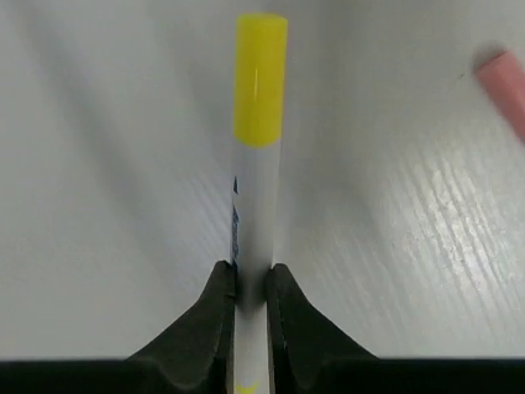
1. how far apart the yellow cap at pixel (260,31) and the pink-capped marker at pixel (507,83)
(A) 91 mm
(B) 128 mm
(A)
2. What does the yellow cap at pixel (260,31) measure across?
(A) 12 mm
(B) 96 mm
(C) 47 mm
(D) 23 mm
(A)
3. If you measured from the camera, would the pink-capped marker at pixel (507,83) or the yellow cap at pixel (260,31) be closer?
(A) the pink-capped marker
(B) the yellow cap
(B)
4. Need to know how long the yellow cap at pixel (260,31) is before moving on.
31 mm
